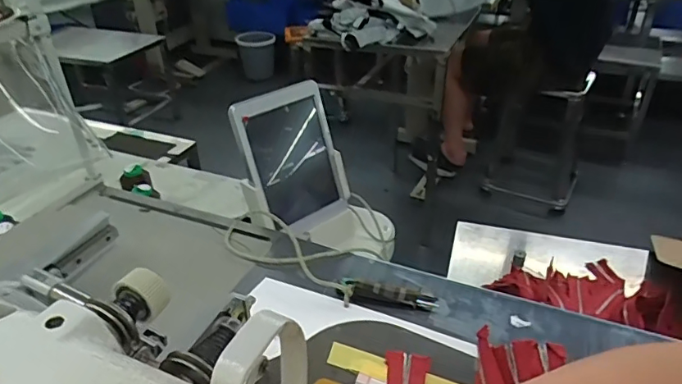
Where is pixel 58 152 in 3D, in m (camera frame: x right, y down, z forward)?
(-0.515, -0.073, 0.927)

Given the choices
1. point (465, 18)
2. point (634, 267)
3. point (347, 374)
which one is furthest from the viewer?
point (465, 18)

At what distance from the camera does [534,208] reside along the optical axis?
2127 mm

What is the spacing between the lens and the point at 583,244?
100.0cm

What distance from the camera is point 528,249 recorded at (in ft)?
3.323

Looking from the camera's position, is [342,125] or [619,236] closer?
[619,236]

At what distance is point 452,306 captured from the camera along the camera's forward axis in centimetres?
51.8

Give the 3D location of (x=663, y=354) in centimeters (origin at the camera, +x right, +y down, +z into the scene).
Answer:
(22.4, 11.2, 35.2)

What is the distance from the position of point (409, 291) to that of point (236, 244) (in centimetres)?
22.5

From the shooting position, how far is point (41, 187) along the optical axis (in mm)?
957

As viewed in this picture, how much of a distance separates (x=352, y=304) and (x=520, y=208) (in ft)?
5.948

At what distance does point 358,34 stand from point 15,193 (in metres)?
1.170

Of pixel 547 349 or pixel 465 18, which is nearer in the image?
pixel 547 349

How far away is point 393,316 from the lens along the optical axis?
0.504 m

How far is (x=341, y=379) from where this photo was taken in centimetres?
44.2

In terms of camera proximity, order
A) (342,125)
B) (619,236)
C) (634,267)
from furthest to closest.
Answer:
(342,125) > (619,236) > (634,267)

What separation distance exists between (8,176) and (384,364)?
802 mm

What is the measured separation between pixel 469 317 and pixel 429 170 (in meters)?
1.897

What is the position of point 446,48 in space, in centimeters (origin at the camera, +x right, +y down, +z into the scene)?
(35.8, -48.9, 172.8)

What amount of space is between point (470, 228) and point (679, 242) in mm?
420

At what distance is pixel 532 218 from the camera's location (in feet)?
7.085

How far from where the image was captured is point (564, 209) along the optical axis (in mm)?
2066

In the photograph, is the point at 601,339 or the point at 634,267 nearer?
the point at 601,339
